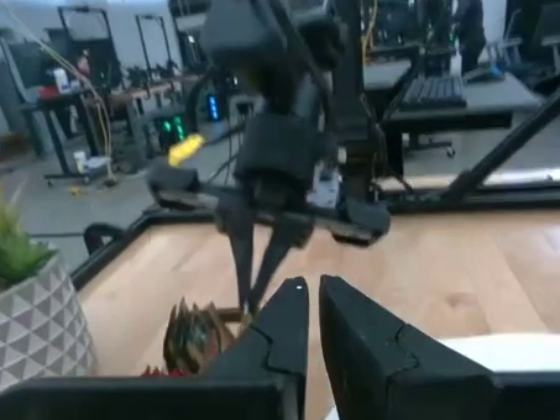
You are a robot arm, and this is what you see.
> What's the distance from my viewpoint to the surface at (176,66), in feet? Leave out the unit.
15.8
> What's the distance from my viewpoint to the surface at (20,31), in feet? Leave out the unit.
14.4
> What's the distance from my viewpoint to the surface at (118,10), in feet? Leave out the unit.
14.8
